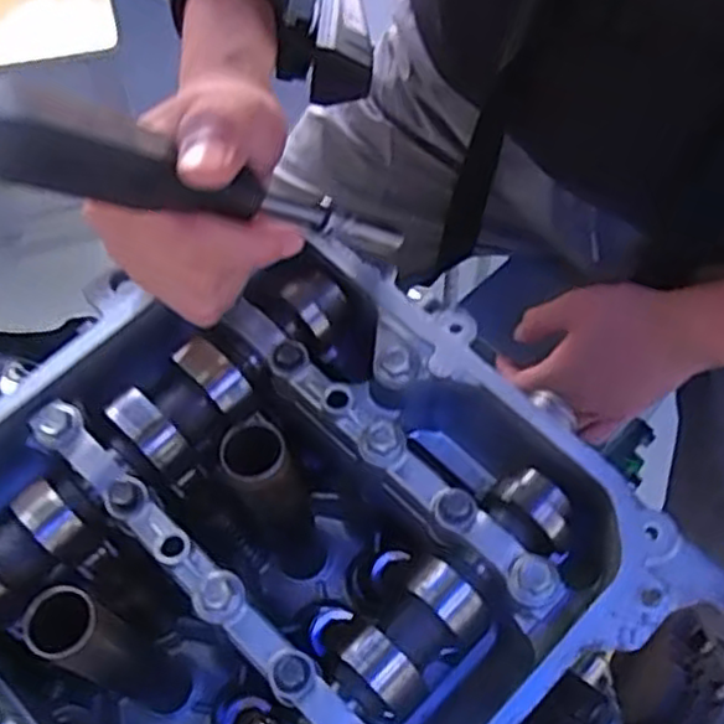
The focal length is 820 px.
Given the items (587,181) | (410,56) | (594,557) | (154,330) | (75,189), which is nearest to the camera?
(75,189)

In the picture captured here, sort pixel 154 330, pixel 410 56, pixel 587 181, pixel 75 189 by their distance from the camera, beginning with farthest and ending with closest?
pixel 410 56, pixel 587 181, pixel 154 330, pixel 75 189

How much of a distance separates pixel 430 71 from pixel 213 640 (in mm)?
380

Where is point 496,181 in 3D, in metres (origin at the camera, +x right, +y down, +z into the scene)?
(0.093, -0.123, 0.570)

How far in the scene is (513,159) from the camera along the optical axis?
0.545 metres

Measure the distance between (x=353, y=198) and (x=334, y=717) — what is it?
1.366 feet

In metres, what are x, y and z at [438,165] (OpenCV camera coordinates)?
(0.054, -0.136, 0.582)

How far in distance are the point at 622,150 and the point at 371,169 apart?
0.198 m

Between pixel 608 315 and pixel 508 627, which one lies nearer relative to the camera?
pixel 508 627

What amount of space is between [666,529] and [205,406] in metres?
0.195

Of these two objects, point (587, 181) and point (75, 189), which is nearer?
point (75, 189)

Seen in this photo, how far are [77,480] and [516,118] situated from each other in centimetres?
31.8

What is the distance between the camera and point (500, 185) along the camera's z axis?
1.868 feet

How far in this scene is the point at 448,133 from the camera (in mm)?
561

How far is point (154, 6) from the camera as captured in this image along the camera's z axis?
2.019 metres

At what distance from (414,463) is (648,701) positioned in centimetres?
17.8

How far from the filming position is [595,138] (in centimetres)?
47.2

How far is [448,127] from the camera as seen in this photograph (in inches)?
21.90

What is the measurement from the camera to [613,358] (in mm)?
496

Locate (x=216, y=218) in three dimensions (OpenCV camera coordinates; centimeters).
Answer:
(-5.0, -4.9, 29.0)

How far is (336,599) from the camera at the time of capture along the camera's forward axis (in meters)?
0.394

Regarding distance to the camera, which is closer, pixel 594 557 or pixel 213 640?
pixel 594 557

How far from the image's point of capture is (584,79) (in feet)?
1.504
